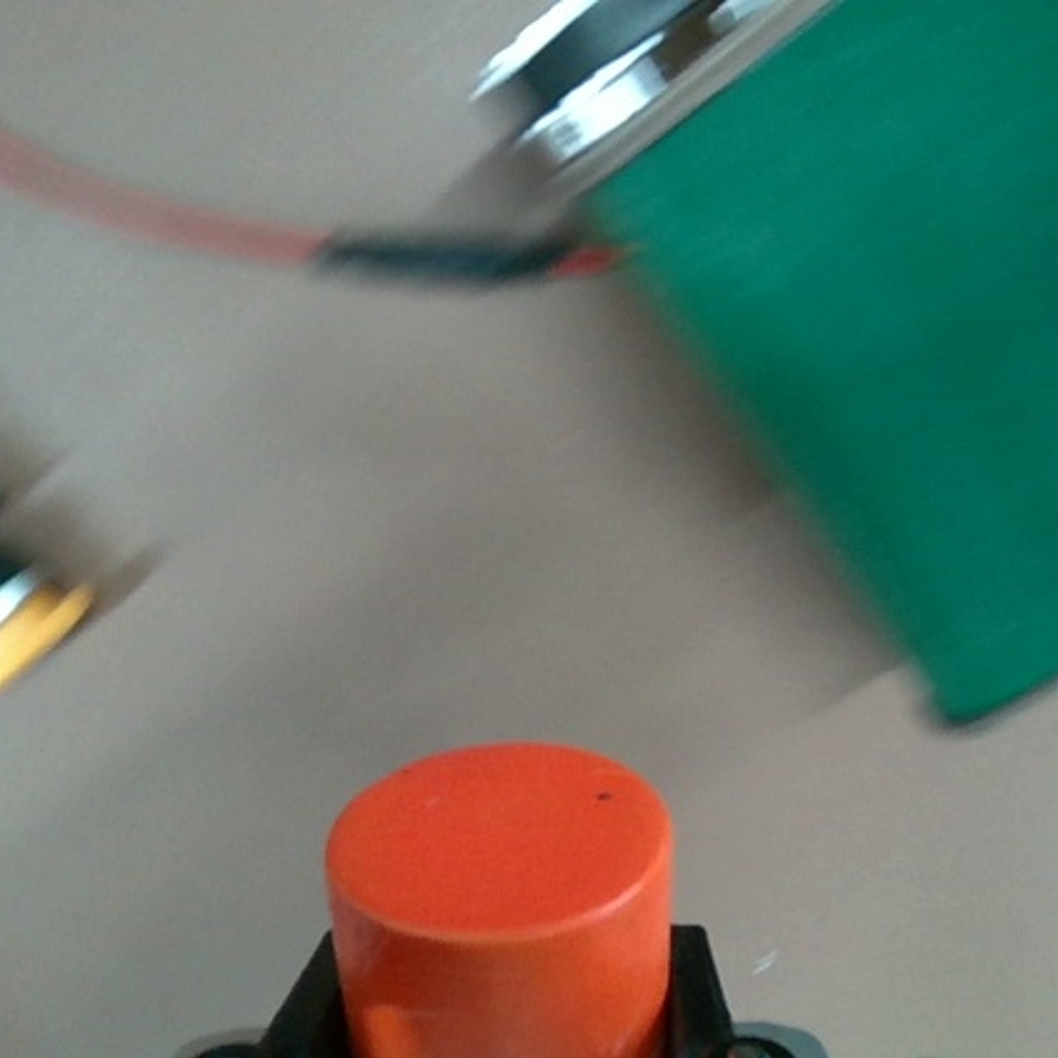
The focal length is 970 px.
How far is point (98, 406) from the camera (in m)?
0.257
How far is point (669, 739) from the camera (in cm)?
31.0
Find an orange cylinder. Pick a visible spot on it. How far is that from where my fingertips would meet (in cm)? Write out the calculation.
Where the fingertips would meet: pixel (517, 978), depth ≈ 16.4 cm
Orange cylinder: pixel (496, 874), depth ≈ 11.6 cm
Ahead = object depth − fingertip depth = 11.6 − 16.4 = -4.8 cm
Right of the fingertips ≈ 0.1 cm
Down from the fingertips ≈ -3.1 cm
Total distance = √(ahead² + right² + down²) = √((-4.8)² + 0.1² + (-3.1)²) = 5.7 cm
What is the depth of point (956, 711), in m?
0.232
